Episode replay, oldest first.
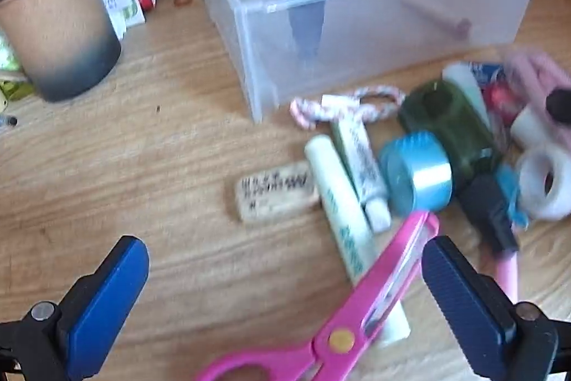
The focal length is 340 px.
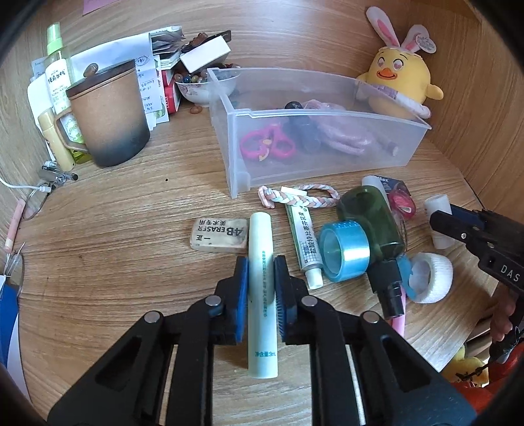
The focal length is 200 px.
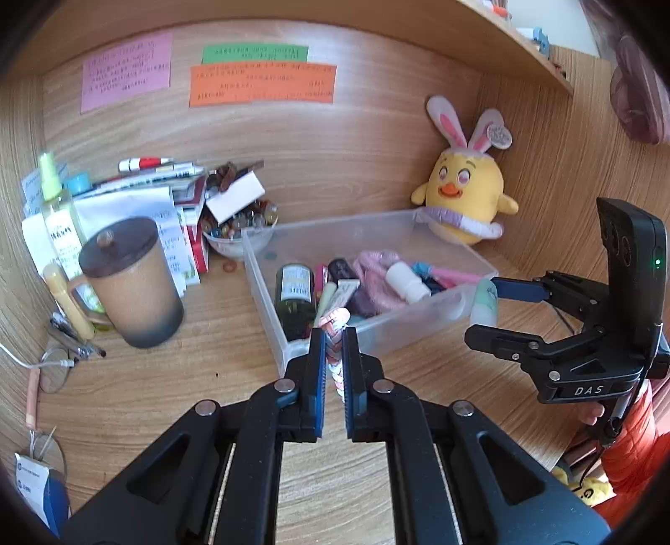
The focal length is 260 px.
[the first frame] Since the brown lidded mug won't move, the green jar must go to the left in the image to meet it.
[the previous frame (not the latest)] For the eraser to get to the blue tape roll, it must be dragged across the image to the right.
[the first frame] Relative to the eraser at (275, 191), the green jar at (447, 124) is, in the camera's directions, 8 cm right, 3 cm up and 1 cm back.
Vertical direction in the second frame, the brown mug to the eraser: down.
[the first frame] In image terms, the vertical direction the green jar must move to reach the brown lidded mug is up.
